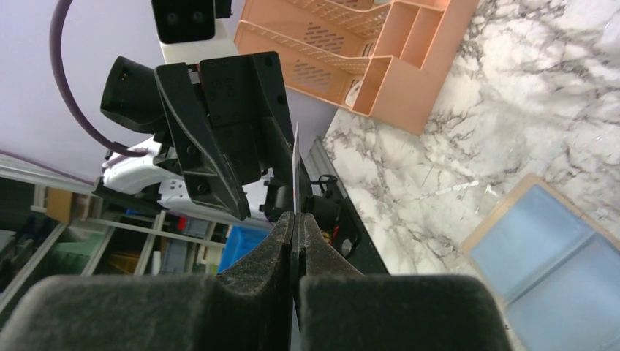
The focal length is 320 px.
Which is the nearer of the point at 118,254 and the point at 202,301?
the point at 202,301

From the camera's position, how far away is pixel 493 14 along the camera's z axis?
1.262 ft

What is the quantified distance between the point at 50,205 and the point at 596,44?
9.655 feet

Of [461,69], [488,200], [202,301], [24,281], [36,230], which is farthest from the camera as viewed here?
[36,230]

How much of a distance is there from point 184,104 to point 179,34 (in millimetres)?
61

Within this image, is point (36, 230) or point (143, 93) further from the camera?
point (36, 230)

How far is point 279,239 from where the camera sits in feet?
0.340

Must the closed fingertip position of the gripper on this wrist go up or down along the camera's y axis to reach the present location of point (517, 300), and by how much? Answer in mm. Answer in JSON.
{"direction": "down", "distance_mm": 86}

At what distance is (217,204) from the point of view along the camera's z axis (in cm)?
21.5

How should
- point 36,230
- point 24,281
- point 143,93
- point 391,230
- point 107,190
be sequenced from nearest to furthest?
point 143,93 < point 391,230 < point 107,190 < point 24,281 < point 36,230

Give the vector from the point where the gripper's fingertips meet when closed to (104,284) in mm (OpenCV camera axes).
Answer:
(-15, -7, -117)

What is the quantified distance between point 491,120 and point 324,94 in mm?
425

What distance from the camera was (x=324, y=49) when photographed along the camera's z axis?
688 mm

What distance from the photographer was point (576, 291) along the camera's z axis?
225 mm

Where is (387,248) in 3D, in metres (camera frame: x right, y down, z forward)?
(0.108, 0.103, 0.458)

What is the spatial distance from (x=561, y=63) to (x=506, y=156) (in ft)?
0.315

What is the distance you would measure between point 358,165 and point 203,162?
41.0 cm

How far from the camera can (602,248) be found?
22.3cm

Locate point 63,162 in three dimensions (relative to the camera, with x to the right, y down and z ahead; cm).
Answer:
(-56.6, -3.4, 71.4)

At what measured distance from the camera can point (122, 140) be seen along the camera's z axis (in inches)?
28.67

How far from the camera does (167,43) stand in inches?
9.18

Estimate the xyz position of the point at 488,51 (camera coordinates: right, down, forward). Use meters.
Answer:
(0.212, -0.152, 0.377)

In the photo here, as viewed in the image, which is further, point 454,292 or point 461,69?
point 461,69

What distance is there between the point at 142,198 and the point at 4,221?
2.656 metres

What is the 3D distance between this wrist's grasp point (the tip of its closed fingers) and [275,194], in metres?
0.396

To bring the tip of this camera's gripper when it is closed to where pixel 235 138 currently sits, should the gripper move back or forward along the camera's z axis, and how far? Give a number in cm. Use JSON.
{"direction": "forward", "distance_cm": 10.2}

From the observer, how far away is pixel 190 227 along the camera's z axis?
7.827 feet
